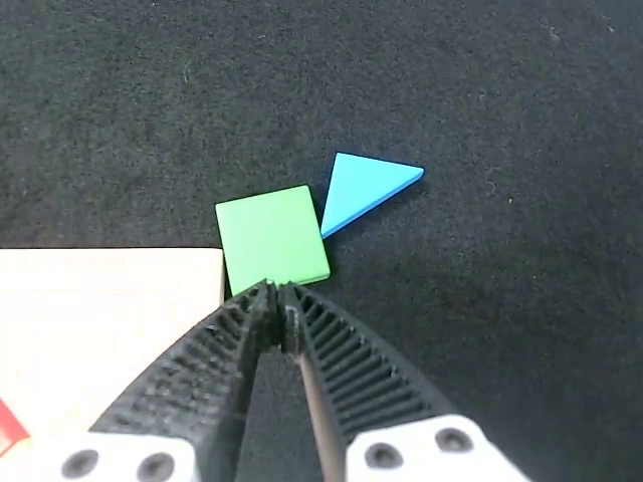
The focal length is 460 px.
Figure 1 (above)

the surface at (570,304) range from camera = 0.169 m.
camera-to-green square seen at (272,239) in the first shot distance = 0.165 m.
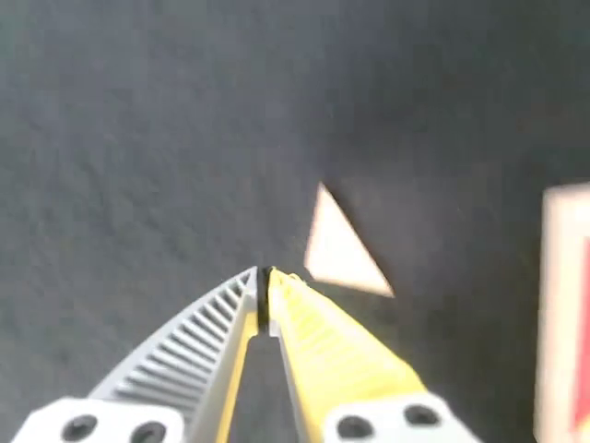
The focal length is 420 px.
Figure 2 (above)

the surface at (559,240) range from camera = 0.164 m.
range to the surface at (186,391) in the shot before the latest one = 0.089 m.
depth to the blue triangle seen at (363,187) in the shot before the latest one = 0.173 m.
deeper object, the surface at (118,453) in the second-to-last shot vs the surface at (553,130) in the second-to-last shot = The surface at (553,130) in the second-to-last shot.
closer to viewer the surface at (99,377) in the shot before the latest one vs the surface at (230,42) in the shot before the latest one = The surface at (99,377) in the shot before the latest one.
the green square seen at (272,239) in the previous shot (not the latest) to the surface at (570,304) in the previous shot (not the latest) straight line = 0.112 m.
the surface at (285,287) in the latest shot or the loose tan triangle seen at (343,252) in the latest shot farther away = The loose tan triangle seen at (343,252) in the latest shot.
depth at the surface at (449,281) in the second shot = 0.172 m.
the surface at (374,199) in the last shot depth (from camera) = 0.164 m.
